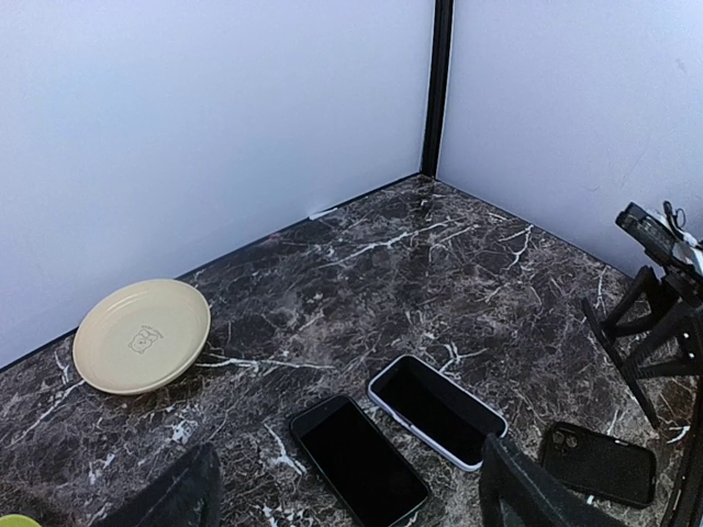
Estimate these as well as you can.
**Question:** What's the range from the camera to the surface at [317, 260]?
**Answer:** 59.7 centimetres

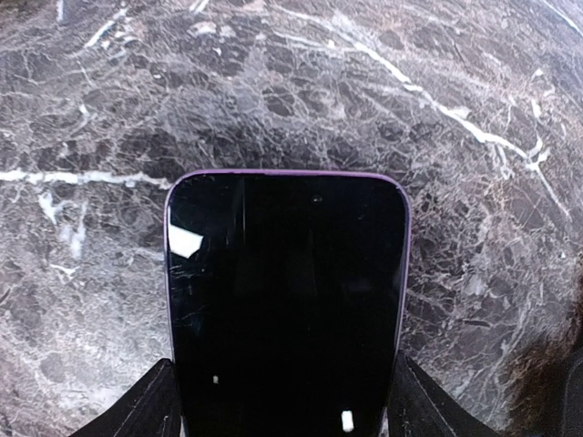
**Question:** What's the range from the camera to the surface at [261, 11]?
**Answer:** 15.9 centimetres

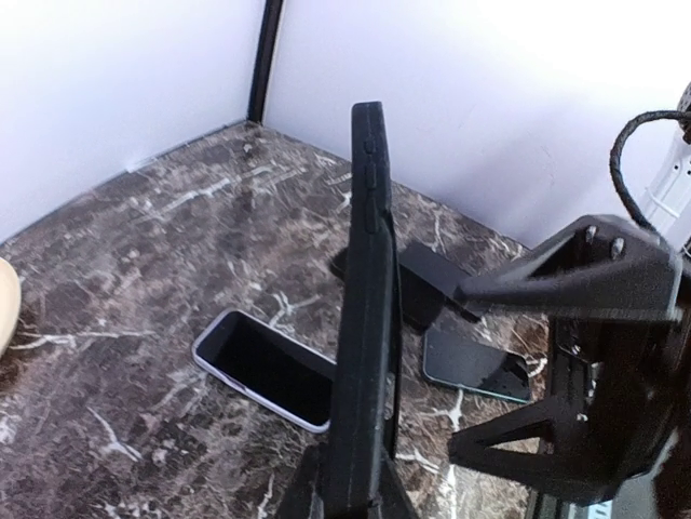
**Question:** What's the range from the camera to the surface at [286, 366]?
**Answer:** 34.7 centimetres

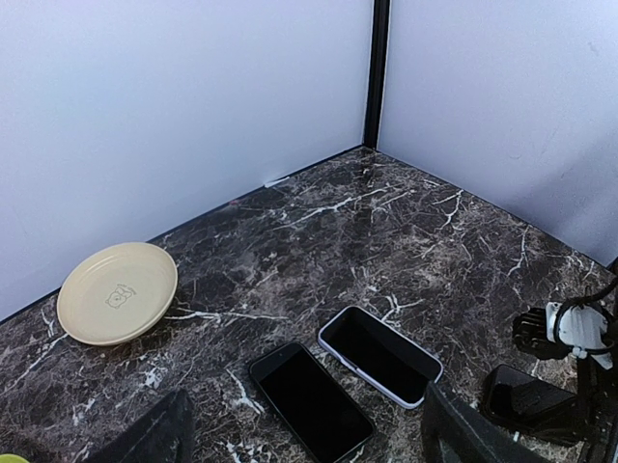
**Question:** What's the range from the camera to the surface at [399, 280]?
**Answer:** 48.1 centimetres

